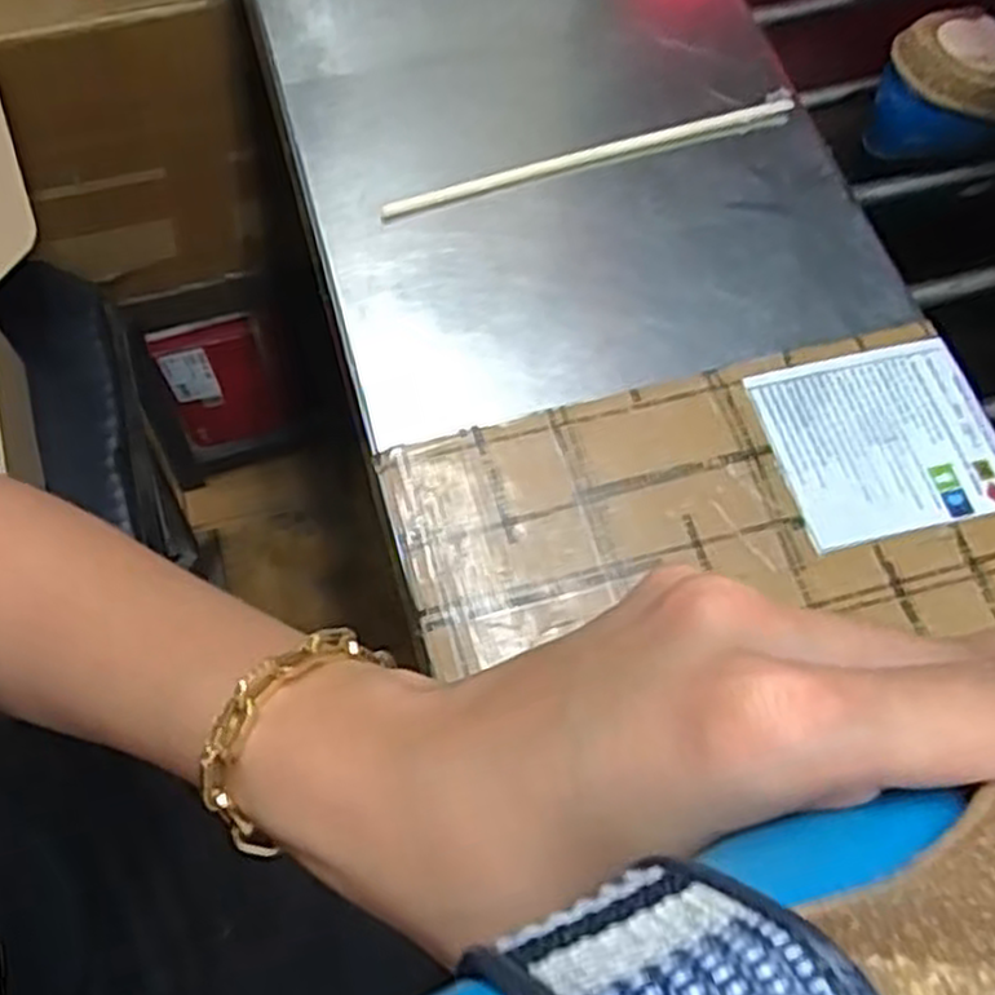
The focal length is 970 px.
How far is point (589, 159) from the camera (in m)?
0.432
